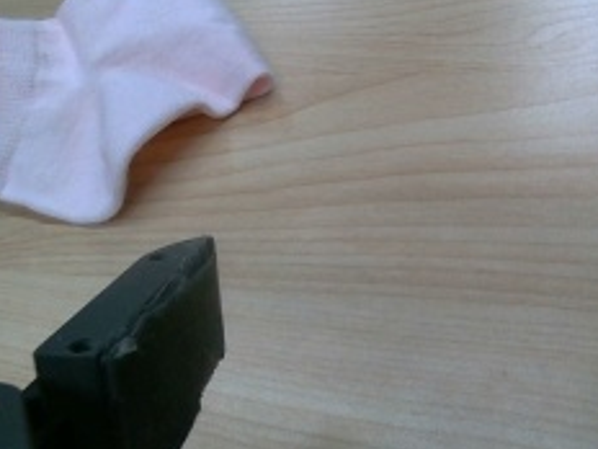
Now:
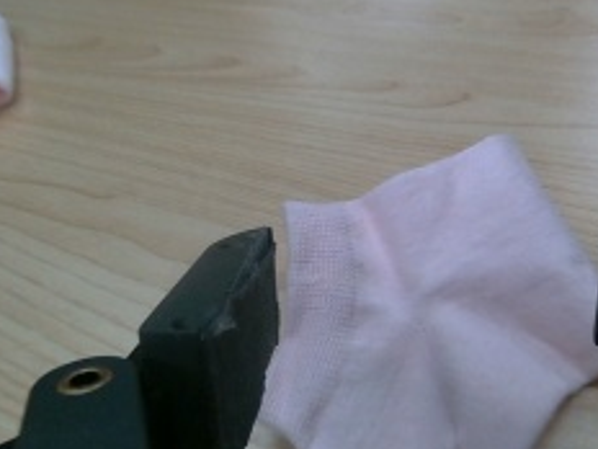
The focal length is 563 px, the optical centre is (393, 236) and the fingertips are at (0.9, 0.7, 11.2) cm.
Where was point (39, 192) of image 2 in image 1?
out of view
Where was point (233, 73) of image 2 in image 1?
out of view
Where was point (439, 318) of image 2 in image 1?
[106, 79]
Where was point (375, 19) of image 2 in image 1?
out of view
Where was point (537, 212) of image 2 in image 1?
out of view
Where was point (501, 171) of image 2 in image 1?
out of view
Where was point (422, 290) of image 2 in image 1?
[91, 62]
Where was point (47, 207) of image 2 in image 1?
out of view
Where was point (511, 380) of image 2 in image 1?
[161, 112]
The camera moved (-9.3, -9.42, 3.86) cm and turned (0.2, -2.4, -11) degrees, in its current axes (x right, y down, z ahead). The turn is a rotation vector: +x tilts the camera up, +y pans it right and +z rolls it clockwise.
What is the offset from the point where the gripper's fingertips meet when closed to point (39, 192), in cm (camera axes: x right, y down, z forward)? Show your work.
Same point in image 1: out of view, so can't triangulate
Depth by eye ≈ 23.1 cm
Right of the camera ≈ -14.7 cm
Down from the camera ≈ -1.8 cm
Offset = (right, down, depth) − fingertips = (-14.7, -1.8, 23.1) − (0.9, 0.7, 11.2) = (-15.6, -2.5, 11.9) cm
If I closed now, would that point be between the fingertips? no
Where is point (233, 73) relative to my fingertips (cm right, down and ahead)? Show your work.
Same point in image 1: out of view, so can't triangulate
Depth by eye ≈ 27.0 cm
Right of the camera = (x − centre x) × depth ÷ focal length = (233 − 393) × 27.0 ÷ 563 = -7.7 cm
Down from the camera = (y − centre y) × depth ÷ focal length = (73 − 236) × 27.0 ÷ 563 = -7.8 cm
Offset = (right, down, depth) − fingertips = (-7.7, -7.8, 27.0) − (0.9, 0.7, 11.2) = (-8.6, -8.5, 15.8) cm
If I closed now, would that point be between the fingertips? no
